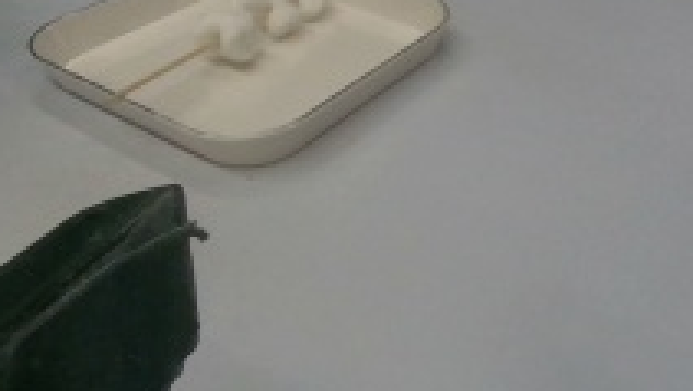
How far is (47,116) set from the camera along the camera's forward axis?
1.060 feet

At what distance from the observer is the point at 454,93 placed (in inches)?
12.45

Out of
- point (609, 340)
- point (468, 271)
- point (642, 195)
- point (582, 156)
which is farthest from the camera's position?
point (582, 156)

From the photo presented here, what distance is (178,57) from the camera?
0.356 m

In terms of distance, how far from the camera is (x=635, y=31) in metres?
0.352

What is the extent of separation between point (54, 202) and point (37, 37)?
0.104 meters

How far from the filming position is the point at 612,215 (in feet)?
0.807

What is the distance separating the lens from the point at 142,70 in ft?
1.142

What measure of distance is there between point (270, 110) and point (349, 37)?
7.3 centimetres

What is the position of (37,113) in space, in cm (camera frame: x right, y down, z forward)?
(-12.8, -3.5, 32.7)

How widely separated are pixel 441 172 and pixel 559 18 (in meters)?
0.152

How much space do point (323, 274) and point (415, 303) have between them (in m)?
0.033

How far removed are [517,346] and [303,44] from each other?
205mm

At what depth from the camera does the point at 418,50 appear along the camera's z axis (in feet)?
1.063

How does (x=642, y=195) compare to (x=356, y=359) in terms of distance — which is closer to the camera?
(x=356, y=359)

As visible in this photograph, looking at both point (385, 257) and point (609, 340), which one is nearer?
point (609, 340)

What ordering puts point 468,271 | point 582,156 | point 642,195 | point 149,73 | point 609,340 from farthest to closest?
point 149,73 > point 582,156 > point 642,195 > point 468,271 > point 609,340

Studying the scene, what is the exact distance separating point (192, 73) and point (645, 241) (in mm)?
215

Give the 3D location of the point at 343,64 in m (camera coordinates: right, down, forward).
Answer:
(0.000, -0.062, 0.339)

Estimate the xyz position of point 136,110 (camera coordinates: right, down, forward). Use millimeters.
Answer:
(-80, -34, 295)

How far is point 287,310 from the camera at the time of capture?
0.745 ft

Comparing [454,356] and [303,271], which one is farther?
[303,271]

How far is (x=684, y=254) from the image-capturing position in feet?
0.746
